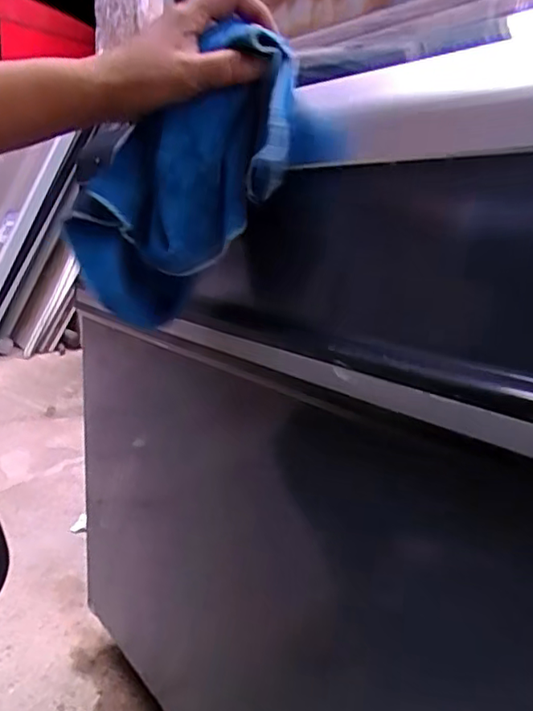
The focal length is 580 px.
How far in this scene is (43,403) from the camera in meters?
1.70

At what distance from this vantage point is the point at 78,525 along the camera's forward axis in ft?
3.80

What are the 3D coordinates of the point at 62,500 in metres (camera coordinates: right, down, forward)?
(-0.449, 0.318, 1.271)

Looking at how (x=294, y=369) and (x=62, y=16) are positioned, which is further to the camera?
(x=62, y=16)

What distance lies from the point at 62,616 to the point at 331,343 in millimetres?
766

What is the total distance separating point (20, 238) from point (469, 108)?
1875 millimetres

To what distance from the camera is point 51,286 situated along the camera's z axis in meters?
1.95

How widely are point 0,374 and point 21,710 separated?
1.26m

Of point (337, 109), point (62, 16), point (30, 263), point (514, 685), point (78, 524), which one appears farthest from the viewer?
point (62, 16)

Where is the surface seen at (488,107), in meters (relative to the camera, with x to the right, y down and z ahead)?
(0.118, -0.132, 0.304)

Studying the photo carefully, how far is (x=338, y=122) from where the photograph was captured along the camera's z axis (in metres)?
0.39

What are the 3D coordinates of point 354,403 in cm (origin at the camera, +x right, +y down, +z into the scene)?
(5.9, 3.2, 39.0)

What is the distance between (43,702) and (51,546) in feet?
1.16

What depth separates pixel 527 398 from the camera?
29.6 cm

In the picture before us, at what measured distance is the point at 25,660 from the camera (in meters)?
0.83

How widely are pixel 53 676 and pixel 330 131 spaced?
0.81 m

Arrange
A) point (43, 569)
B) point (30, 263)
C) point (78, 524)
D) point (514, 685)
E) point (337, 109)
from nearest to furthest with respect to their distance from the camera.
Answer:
point (337, 109)
point (514, 685)
point (43, 569)
point (78, 524)
point (30, 263)

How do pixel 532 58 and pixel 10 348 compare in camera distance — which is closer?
pixel 532 58

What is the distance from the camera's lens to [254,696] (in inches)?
30.76

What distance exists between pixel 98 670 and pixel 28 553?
12.45 inches

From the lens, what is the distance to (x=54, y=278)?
193.1 centimetres

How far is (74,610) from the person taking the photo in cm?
93.4

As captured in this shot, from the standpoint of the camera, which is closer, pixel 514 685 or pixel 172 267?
pixel 172 267
